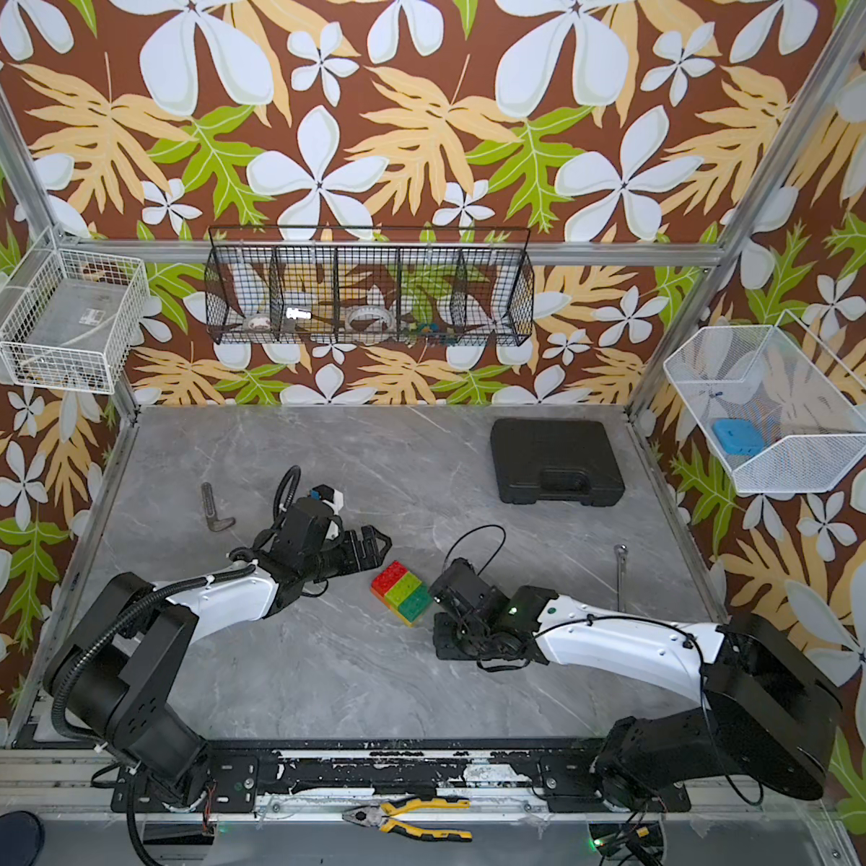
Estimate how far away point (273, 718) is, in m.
0.816
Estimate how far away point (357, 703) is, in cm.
83.1
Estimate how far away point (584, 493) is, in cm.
103.2
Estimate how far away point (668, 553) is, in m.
0.997
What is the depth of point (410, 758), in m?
0.789
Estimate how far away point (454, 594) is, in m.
0.685
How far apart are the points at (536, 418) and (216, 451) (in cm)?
73.9
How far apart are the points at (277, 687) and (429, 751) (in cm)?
25.3
